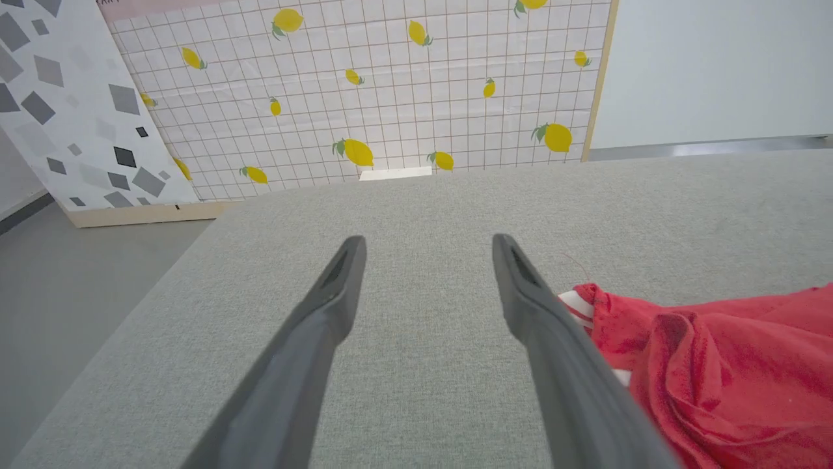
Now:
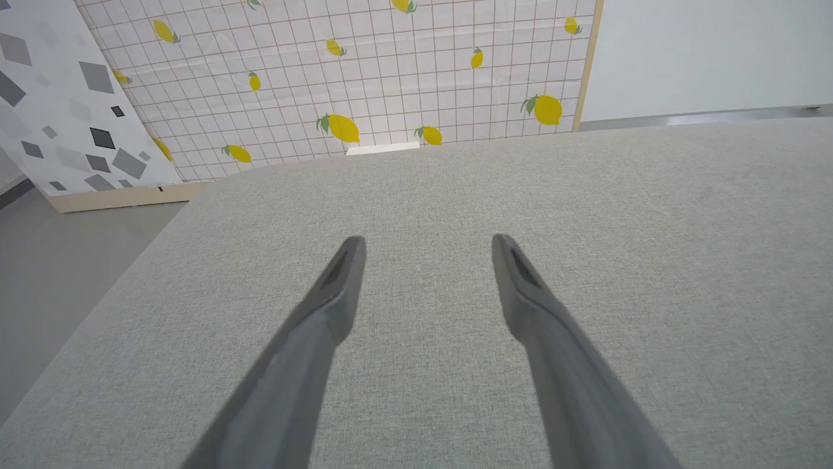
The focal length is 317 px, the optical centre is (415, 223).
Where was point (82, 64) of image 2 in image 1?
[111, 86]
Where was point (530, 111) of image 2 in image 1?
[540, 138]
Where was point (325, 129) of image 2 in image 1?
[341, 153]
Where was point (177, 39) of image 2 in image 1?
[203, 65]
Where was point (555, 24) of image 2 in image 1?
[565, 57]
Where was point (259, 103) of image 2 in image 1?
[278, 128]
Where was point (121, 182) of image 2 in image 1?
[139, 200]
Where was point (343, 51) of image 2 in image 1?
[362, 80]
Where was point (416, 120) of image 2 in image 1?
[429, 145]
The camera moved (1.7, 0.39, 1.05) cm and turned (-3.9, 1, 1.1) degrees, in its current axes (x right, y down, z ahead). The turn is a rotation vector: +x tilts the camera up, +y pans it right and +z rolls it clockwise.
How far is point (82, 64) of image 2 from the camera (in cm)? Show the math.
Match in image 1: (111, 86)
Lens distortion: too large to triangulate
Estimated depth ≈ 78.9 cm
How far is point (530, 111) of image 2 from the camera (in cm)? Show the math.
Match in image 1: (540, 138)
Lens distortion: small
Without the rotation = (540, 138) rotated by (3.9, -1, -1.1) degrees = (534, 113)
Shift in x = 534 - 530 = 4 px, too small to triangulate
Estimated depth ≈ 91.6 cm
